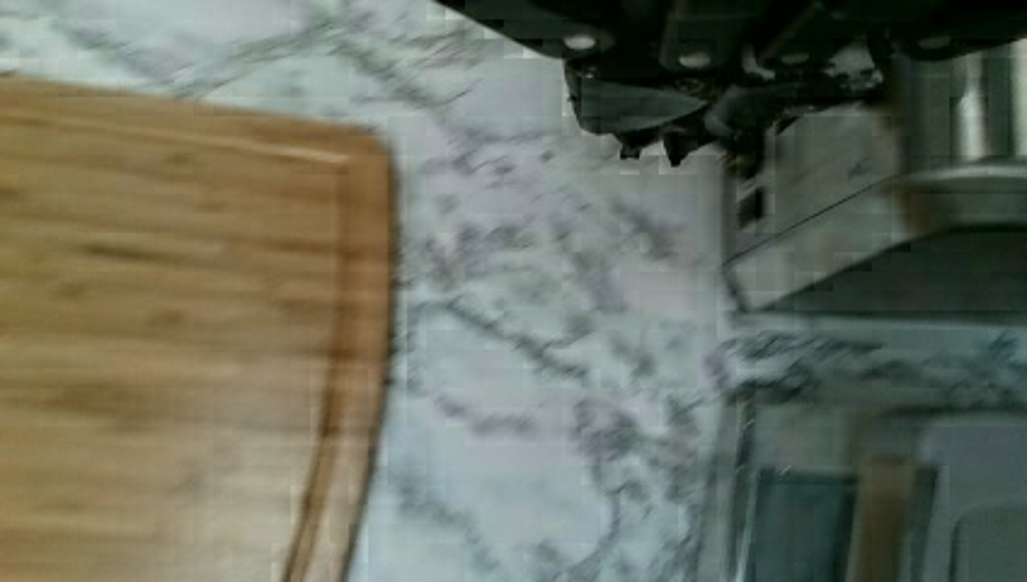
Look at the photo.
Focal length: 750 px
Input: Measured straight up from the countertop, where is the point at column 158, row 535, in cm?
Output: Around 1.8 cm.
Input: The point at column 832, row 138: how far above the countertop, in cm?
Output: Around 12.7 cm.
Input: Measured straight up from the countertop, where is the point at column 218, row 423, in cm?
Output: Around 1.8 cm.
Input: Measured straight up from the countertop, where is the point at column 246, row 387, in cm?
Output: Around 1.8 cm.
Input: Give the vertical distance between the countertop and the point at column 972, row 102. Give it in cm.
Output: Around 17.8 cm.
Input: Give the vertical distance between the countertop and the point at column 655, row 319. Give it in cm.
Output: Around 0.0 cm.
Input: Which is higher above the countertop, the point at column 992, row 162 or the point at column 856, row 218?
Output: The point at column 992, row 162.
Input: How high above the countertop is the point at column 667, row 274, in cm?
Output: Around 0.0 cm.
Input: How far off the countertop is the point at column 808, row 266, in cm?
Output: Around 9.2 cm.
